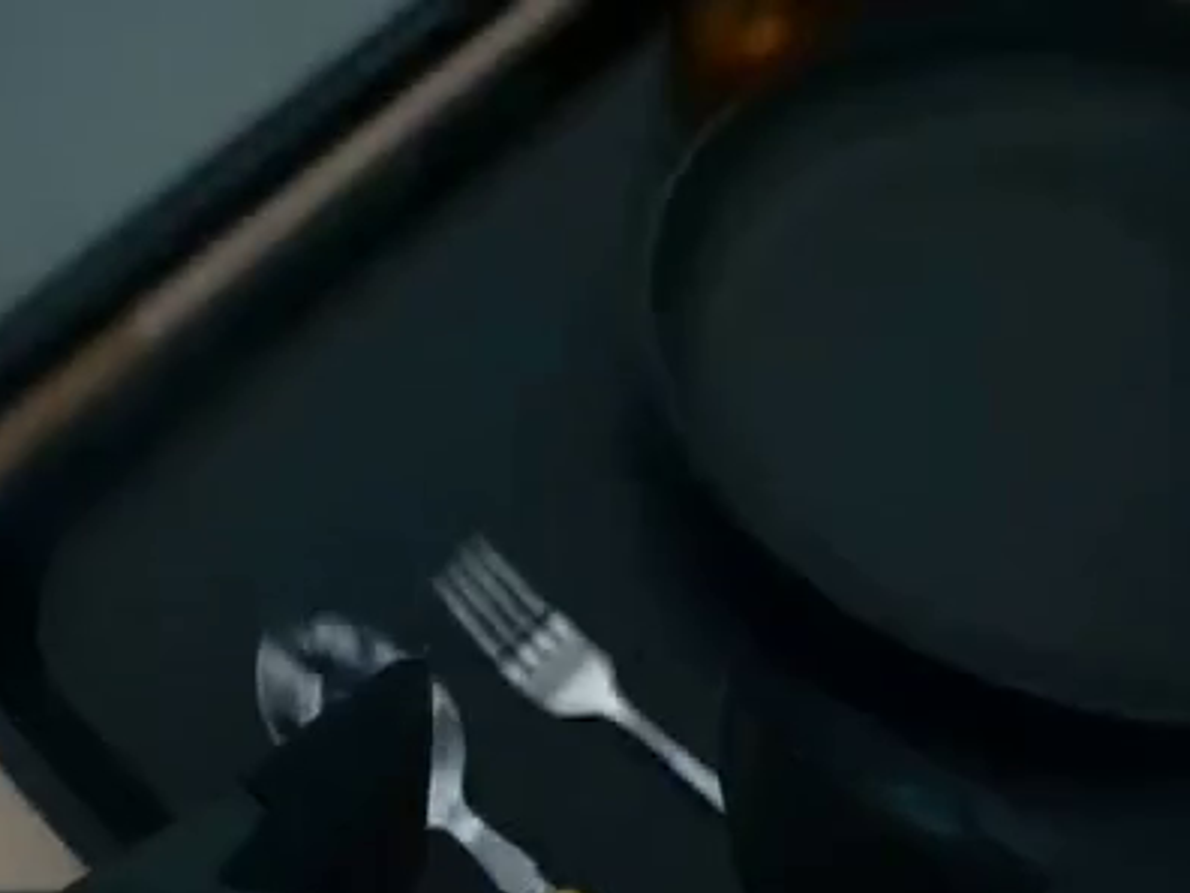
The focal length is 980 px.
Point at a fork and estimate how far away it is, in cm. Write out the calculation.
Location: (533, 641)
Opposite edges: (558, 714), (608, 661)
Size in the image = √((608 − 558)² + (714 − 661)²) = 73 px
Real size ≈ 1.9 cm
Distance from the camera = focal length × real size ÷ size in the image = 980 × 1.9 ÷ 73 = 25.5 cm
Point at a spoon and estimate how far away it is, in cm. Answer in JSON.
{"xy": [326, 656], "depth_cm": 26.7}
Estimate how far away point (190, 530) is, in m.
0.290
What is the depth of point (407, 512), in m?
0.286
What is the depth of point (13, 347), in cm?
30.3
